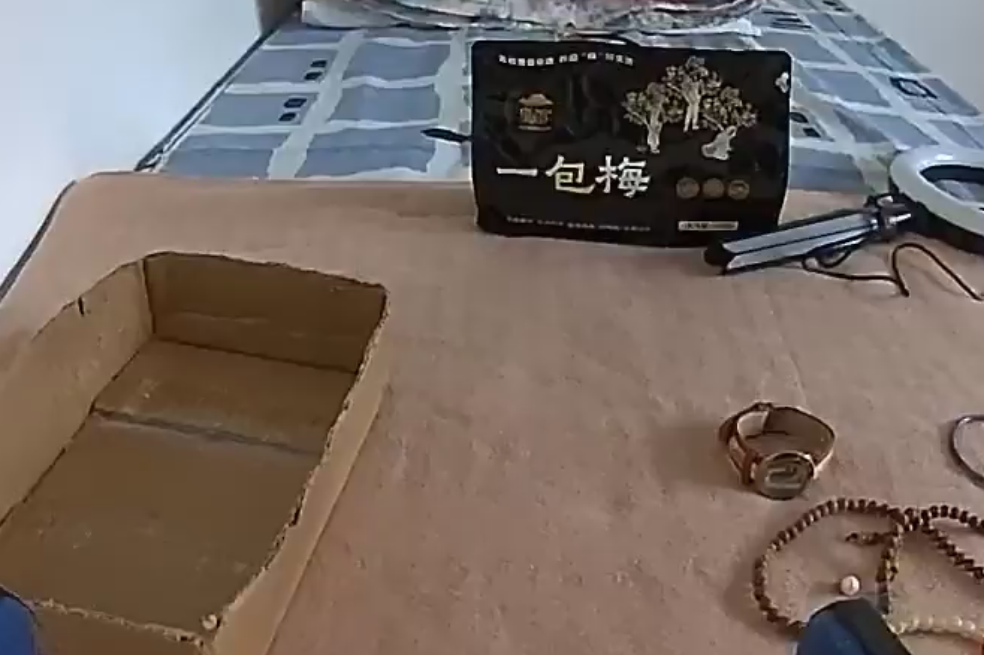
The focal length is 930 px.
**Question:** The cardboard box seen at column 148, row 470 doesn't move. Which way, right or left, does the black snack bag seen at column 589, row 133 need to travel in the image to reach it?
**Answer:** Left.

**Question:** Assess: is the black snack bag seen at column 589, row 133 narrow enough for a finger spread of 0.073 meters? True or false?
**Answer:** False.

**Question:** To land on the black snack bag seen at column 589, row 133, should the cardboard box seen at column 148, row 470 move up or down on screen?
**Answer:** Up.

